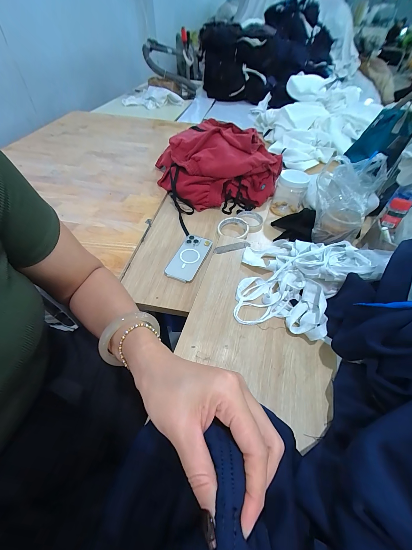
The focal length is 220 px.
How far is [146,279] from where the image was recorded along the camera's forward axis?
22.73 inches

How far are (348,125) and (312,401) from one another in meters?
1.198

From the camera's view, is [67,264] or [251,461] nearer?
[251,461]

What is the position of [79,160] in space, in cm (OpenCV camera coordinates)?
(-52.2, -47.1, 92.0)

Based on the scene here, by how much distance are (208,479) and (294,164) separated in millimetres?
1108

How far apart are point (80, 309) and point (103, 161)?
828 mm

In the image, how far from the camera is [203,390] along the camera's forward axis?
0.165 metres

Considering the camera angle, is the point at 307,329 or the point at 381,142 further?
the point at 381,142

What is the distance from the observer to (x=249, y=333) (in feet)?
1.426

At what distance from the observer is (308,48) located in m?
1.630

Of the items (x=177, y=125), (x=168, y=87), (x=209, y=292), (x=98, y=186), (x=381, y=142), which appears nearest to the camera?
(x=209, y=292)

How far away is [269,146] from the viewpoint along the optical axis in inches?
42.16

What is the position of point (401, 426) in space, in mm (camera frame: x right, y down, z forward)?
(208, 161, 238)

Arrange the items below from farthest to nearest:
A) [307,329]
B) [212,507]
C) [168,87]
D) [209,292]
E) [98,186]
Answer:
[168,87] > [98,186] > [209,292] > [307,329] > [212,507]

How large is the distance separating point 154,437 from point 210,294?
0.895 feet

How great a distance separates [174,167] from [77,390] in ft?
2.269

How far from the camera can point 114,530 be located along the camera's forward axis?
231 mm

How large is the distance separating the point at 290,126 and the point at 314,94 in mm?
386

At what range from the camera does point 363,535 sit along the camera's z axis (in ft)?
0.605

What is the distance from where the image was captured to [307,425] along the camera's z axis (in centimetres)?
34.1

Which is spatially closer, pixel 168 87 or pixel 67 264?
pixel 67 264

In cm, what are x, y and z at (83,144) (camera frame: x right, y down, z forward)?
(-56.8, -60.2, 103.1)

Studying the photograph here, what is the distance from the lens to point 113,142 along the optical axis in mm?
1053
